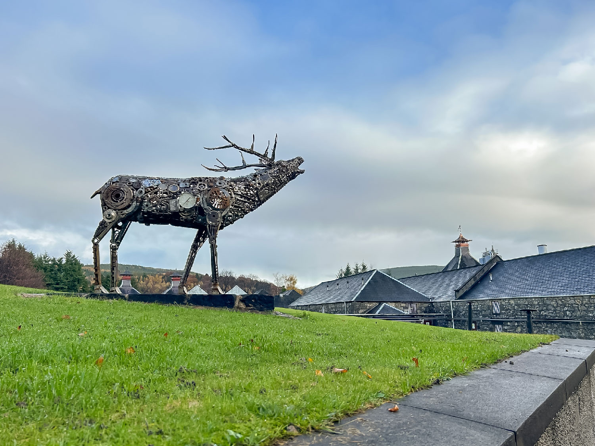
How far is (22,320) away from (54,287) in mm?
41372

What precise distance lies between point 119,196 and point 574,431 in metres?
11.4

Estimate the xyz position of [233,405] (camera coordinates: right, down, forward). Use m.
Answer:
(-0.46, 1.32, 2.62)

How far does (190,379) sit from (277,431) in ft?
4.87

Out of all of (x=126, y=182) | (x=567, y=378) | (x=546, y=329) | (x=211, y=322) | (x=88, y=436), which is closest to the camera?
(x=88, y=436)

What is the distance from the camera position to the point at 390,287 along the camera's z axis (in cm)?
3503

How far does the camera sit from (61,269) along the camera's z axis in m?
41.9

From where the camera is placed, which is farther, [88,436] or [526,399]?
[526,399]

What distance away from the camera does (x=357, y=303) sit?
32344 millimetres

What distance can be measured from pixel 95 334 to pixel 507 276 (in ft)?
116

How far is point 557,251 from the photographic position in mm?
30891

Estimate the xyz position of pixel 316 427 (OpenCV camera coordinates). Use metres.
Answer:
(0.12, 1.35, 2.40)

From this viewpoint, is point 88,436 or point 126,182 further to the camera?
point 126,182

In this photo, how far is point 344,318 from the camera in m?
13.9

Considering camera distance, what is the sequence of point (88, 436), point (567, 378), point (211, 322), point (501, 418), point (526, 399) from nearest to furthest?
point (88, 436) → point (501, 418) → point (526, 399) → point (567, 378) → point (211, 322)

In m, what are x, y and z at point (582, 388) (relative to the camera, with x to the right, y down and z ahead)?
(4.15, 2.41, 5.31)

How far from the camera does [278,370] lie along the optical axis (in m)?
3.92

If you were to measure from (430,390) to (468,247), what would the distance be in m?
52.9

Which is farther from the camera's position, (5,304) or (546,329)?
(546,329)

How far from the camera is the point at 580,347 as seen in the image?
7.99 meters

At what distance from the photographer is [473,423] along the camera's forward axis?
254cm

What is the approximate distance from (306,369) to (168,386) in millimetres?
1575

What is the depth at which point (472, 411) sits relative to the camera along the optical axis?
2801mm
